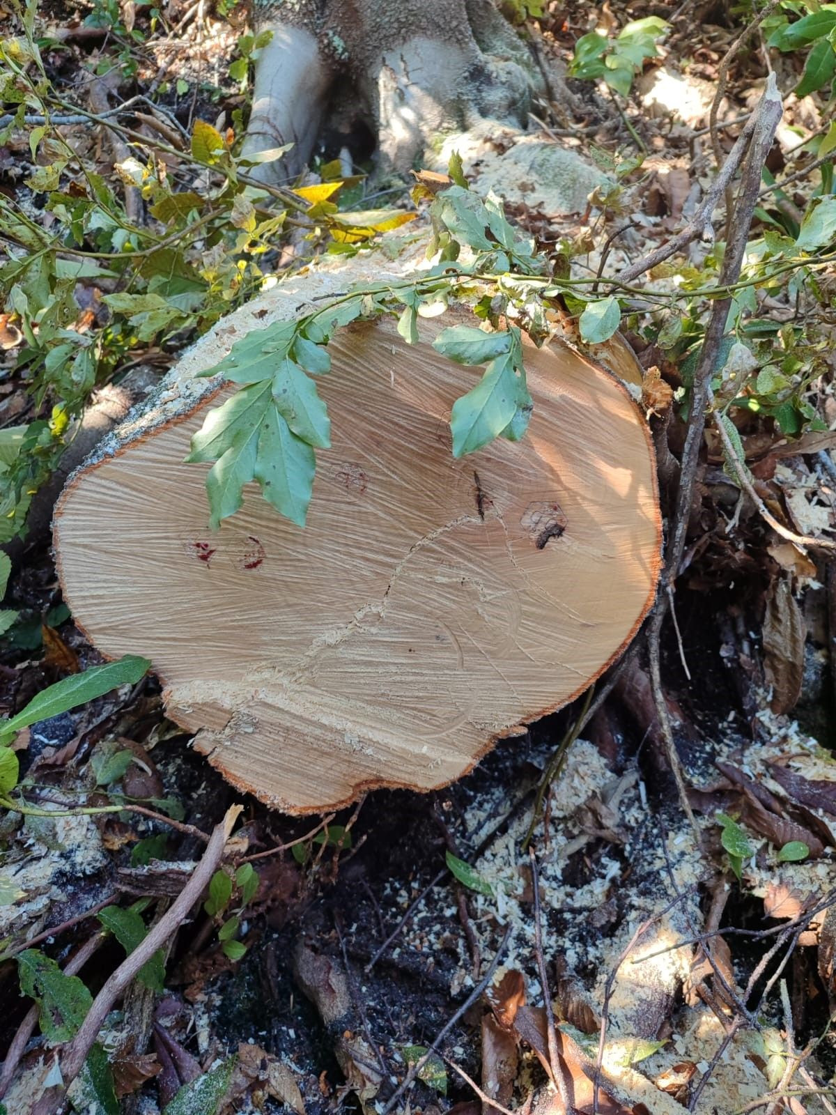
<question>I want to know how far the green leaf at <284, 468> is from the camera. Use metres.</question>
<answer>0.515</answer>
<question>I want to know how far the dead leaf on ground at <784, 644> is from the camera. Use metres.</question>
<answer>0.783</answer>
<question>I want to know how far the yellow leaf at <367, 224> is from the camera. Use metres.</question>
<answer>0.790</answer>
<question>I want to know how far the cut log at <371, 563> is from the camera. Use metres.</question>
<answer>0.640</answer>
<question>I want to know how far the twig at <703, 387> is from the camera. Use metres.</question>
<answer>0.650</answer>
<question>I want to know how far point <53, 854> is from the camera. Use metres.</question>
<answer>0.690</answer>
